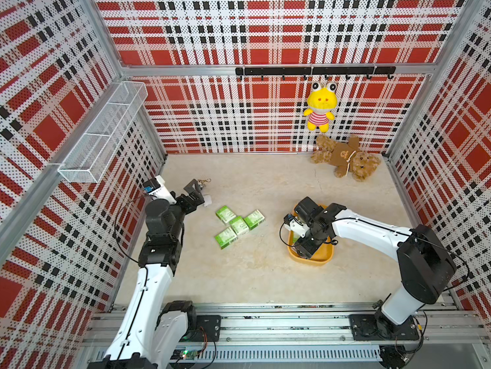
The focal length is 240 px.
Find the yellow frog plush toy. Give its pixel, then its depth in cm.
(319, 114), 99.9 cm
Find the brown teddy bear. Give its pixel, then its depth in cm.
(347, 158), 111.2 cm
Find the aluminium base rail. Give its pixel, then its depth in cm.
(255, 334), 74.3 cm
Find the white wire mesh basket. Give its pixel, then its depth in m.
(87, 162), 0.697 m
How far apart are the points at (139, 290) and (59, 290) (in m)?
0.357
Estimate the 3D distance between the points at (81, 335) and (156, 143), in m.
0.778
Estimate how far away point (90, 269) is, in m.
0.773
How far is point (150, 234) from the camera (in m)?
0.570
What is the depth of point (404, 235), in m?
0.490
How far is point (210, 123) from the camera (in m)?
1.150
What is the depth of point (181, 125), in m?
1.151
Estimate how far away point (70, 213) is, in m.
0.695
